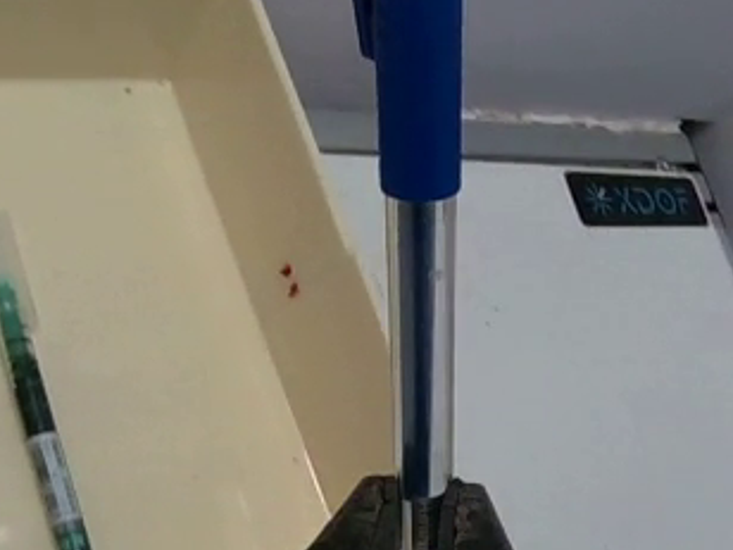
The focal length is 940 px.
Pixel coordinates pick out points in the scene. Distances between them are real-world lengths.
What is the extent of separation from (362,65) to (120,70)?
11.7 cm

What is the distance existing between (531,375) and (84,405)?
0.207m

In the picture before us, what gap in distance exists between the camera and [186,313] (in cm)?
36.7

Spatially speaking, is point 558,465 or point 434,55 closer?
point 434,55

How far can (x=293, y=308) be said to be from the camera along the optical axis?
1.172 feet

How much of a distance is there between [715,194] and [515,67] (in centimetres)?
20.9

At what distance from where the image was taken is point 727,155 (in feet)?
2.037

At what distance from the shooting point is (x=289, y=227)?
0.351 metres

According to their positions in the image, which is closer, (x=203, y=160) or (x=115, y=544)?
(x=115, y=544)

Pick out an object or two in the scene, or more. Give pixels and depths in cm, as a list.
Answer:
- blue pen (420,103): 10.8 cm

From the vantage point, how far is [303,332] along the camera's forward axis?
13.92 inches

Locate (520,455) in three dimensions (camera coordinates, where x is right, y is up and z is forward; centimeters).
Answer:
(7.0, -8.2, 41.5)

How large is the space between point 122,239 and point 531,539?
21.0cm

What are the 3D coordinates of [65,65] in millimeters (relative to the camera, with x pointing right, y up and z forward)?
(-113, 78, 379)

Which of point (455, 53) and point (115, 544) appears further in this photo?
point (115, 544)

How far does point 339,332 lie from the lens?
33.6 centimetres

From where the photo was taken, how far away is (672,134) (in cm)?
61.1

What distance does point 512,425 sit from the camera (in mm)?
422
